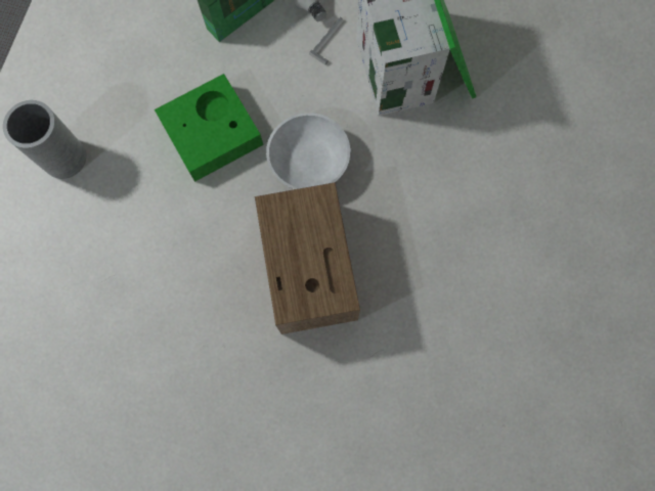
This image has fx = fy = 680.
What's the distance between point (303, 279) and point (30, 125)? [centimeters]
35.1
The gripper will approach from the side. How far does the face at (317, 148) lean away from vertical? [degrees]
89
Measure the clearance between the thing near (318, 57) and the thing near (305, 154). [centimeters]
8.1
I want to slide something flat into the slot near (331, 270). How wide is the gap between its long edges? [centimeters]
1.1
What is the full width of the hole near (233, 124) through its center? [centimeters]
1.0
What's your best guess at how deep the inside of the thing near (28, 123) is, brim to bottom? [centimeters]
8.9
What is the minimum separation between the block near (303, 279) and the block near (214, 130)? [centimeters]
7.7
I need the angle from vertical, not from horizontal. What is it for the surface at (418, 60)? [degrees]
1
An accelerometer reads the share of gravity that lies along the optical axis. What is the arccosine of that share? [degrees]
15
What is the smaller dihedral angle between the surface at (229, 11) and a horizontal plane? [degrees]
90
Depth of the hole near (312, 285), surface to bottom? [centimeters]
1.0
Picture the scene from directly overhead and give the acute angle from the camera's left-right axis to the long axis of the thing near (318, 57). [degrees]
54
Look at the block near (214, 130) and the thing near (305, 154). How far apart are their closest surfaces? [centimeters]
1.1
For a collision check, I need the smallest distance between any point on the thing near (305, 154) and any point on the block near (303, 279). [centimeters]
1.0
